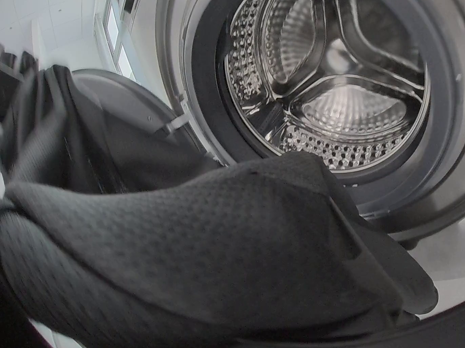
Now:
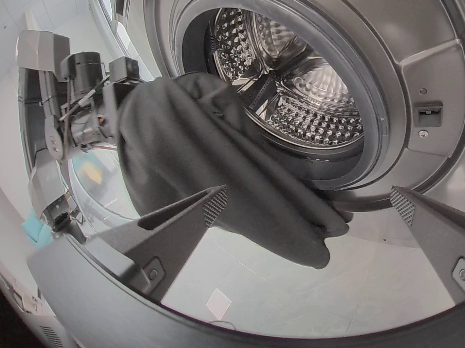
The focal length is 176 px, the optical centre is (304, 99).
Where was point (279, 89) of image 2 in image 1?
[287, 118]
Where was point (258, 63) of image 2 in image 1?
[264, 90]
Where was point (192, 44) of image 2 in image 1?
[206, 35]
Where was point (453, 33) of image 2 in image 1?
out of view
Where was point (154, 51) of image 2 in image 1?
[158, 48]
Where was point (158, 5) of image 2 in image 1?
out of view
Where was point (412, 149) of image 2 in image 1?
out of view
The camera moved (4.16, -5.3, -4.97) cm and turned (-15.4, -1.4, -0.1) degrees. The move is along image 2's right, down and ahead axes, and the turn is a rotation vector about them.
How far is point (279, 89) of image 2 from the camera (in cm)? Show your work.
Match in image 1: (287, 118)
Lens distortion: small
Corrected for the turn = (287, 118) rotated by (15.4, 1.4, 0.1) degrees = (291, 70)
Parallax in y = 70 - 89 = -19 px
Pixels from centre = 70 - 99 = -29 px
Depth = (focal length * move down - pixels from centre * move ahead) / parallax = (176 * (-5.3) - (-29) * (-4.97)) / (-19) = (-932.8 - 144.13) / (-19) = -1076.93 / (-19) = 56.7 cm
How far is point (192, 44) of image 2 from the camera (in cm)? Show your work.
Match in image 1: (206, 35)
Lens distortion: too large to triangulate
Depth by eye ~ 22.3 cm
